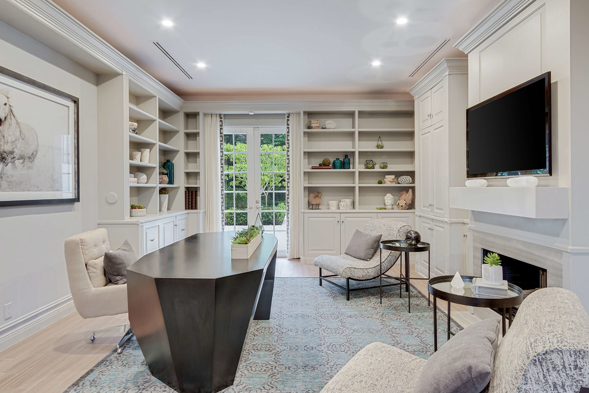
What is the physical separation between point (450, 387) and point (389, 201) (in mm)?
5065

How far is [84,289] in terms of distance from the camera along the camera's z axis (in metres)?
2.55

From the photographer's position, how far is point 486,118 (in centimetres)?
309

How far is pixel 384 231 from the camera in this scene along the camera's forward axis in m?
4.19

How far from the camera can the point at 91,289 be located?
101 inches

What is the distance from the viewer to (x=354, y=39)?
3.77 meters

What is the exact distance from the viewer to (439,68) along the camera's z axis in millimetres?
4266

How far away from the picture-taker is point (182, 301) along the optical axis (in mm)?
1940

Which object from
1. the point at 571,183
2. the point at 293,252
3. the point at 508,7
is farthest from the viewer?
the point at 293,252

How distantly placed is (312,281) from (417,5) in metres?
3.26

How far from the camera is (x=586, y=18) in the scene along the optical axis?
2195 millimetres

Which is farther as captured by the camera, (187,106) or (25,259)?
(187,106)

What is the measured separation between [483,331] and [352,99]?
211 inches

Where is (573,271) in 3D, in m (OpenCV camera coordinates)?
(1.69, 0.45, 2.14)

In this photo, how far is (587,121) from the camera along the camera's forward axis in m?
2.19

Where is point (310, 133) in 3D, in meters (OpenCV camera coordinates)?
(0.29, -1.11, 6.17)

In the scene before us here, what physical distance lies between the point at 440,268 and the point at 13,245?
434cm

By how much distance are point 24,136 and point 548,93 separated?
3.94m

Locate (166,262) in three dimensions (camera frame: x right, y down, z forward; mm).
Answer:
(-836, 431, 2316)

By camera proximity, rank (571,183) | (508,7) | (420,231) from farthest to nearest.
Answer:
(420,231) > (508,7) > (571,183)

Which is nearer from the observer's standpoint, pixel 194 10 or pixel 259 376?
pixel 259 376

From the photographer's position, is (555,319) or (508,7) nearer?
(555,319)

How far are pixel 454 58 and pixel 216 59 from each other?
279cm
